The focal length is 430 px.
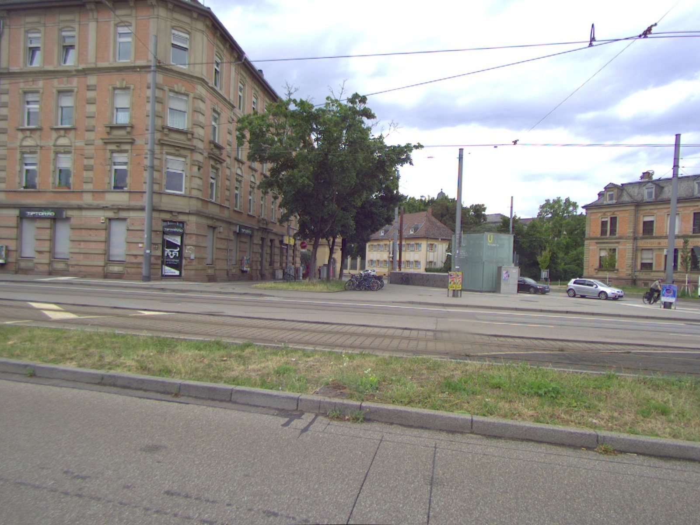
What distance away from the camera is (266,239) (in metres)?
38.0

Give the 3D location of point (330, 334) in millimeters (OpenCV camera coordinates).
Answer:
(-368, 1327, 8235)

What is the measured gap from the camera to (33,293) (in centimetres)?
1360

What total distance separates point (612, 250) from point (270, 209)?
4597 cm

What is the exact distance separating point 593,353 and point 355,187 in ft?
67.0

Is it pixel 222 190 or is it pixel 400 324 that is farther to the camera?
pixel 222 190

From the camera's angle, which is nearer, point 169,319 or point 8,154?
point 169,319

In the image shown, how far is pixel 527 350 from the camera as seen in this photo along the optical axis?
7.60m

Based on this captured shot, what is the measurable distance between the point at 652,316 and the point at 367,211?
2382cm

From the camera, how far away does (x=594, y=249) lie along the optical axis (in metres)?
59.7

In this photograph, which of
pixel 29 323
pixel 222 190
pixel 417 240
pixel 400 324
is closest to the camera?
pixel 29 323

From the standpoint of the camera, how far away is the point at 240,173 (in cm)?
3226

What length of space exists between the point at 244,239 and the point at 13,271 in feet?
48.3

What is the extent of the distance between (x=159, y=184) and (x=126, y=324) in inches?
702

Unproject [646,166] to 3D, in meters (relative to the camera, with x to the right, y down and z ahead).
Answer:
(39.79, -12.41, 58.41)

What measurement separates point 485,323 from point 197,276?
19543 mm

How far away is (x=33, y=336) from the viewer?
247 inches

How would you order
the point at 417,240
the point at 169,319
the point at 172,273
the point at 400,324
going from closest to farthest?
the point at 169,319
the point at 400,324
the point at 172,273
the point at 417,240

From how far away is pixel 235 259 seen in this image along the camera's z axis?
32.2 metres

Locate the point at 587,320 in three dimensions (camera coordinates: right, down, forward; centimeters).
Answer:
(728, 171, 1329)

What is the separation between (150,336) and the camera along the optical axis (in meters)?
6.72

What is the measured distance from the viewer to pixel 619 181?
59852mm

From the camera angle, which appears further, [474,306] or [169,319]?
[474,306]
